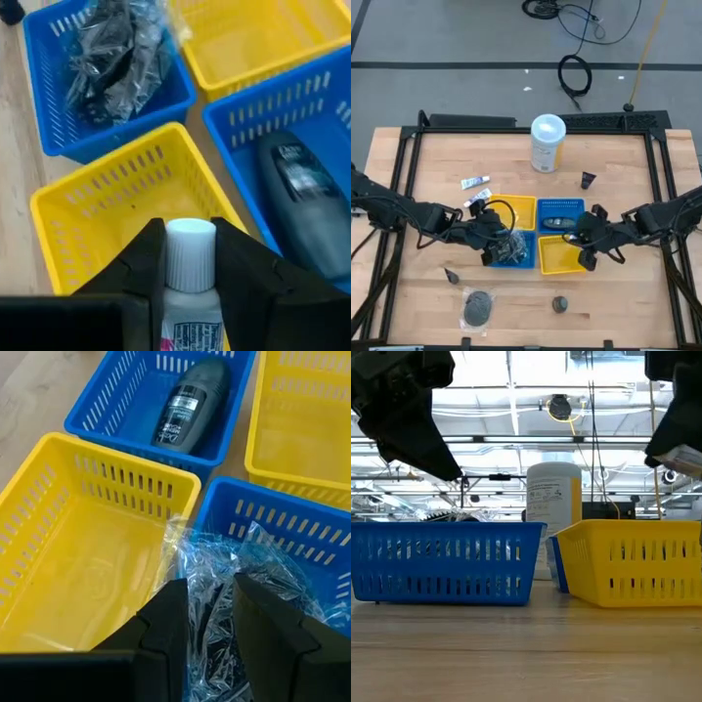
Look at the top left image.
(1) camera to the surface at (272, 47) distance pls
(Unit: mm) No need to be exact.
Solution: Somewhere near 287 millimetres.
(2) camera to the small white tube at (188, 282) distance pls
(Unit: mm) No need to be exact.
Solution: Somewhere near 88 millimetres.
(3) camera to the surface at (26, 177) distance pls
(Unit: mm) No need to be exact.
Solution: Somewhere near 275 millimetres.
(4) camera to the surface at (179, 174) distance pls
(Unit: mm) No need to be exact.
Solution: Somewhere near 247 millimetres.
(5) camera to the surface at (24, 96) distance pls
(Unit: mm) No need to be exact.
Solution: Somewhere near 312 millimetres.
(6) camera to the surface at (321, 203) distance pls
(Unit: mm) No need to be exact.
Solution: Somewhere near 189 millimetres.
